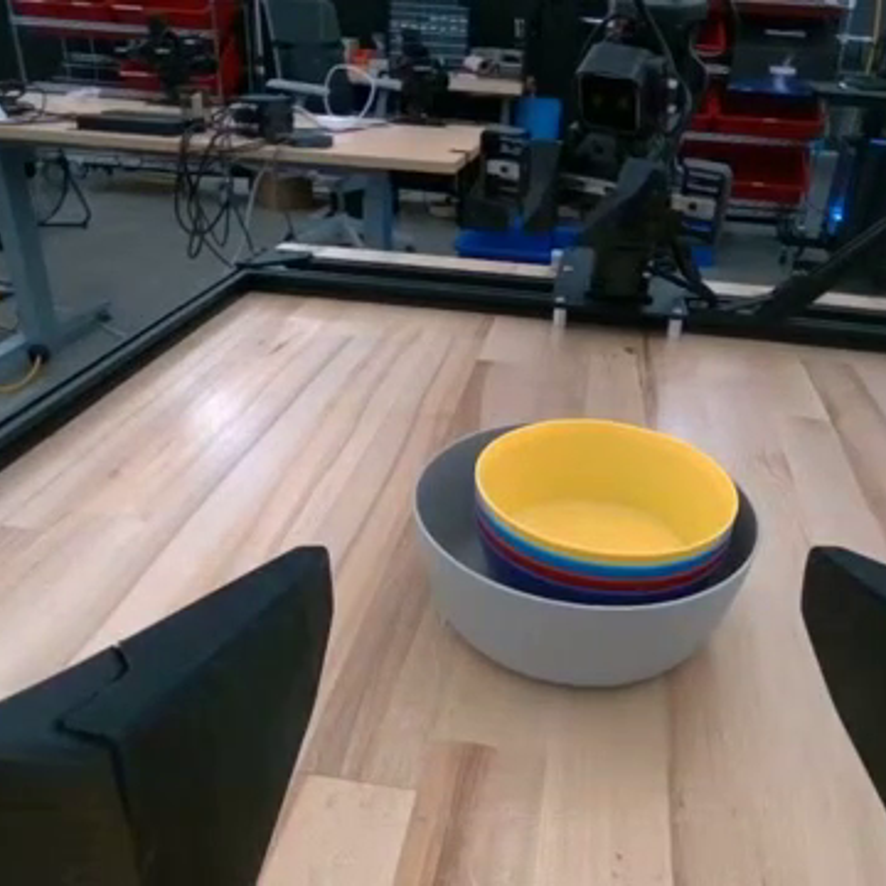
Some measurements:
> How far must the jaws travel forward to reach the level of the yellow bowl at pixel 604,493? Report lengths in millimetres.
Approximately 281 mm.
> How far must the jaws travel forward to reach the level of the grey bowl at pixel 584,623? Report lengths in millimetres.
Approximately 178 mm.
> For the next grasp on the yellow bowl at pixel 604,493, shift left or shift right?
I'd say right.
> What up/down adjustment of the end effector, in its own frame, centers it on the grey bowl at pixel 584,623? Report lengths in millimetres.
The up/down move of the end effector in its own frame that lines it up with the grey bowl at pixel 584,623 is 118 mm down.
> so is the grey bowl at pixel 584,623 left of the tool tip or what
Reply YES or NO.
NO
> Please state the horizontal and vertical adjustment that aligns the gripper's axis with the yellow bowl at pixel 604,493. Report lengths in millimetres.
Move the gripper 42 mm to the right and 105 mm down.
